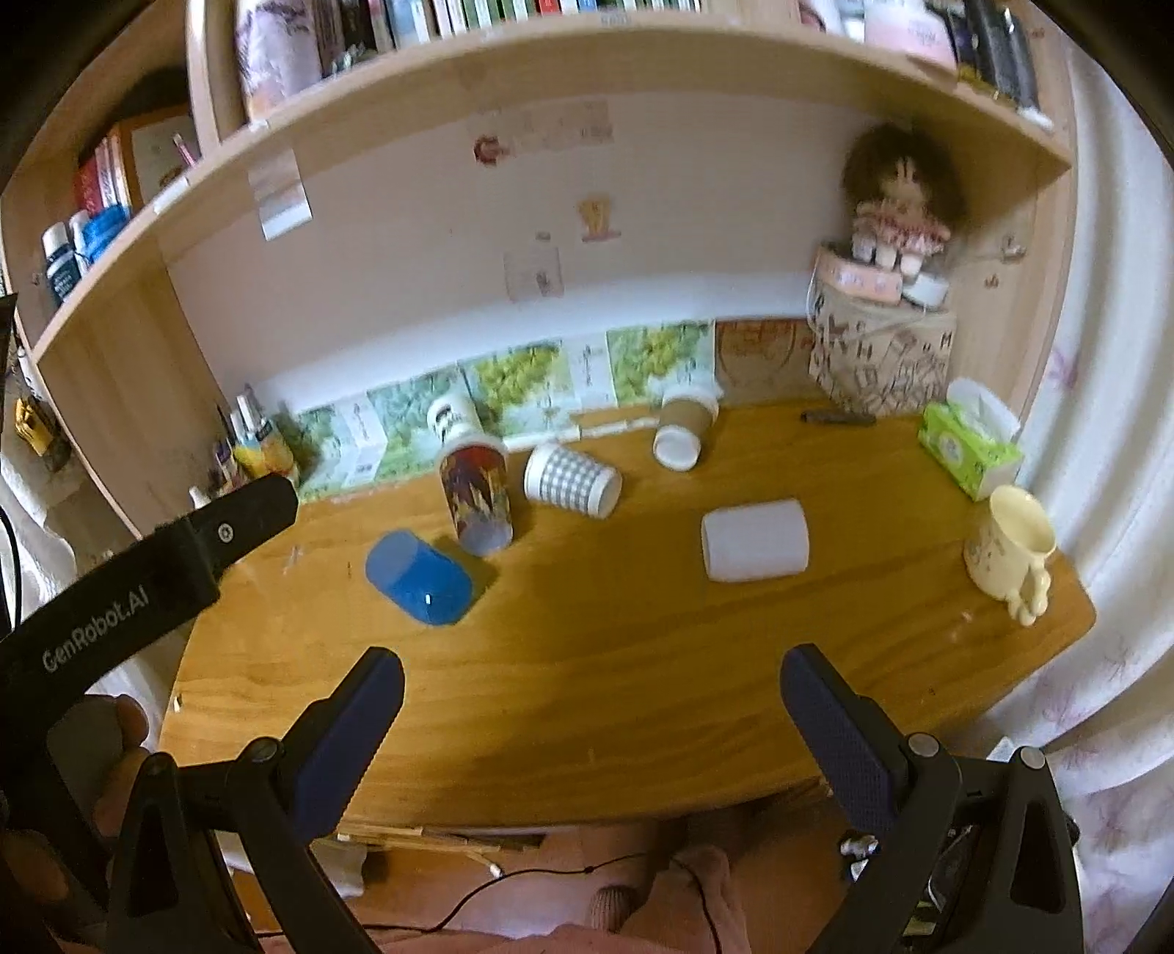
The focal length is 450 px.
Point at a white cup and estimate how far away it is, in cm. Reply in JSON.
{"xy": [756, 540], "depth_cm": 37.7}
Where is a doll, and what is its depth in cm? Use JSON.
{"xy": [897, 199], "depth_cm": 36.8}
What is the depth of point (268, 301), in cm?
46.3
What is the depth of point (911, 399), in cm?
51.9
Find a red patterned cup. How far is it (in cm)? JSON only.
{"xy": [475, 500], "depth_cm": 43.5}
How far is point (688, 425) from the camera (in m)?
0.490
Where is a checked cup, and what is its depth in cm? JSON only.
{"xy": [573, 480], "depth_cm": 44.8}
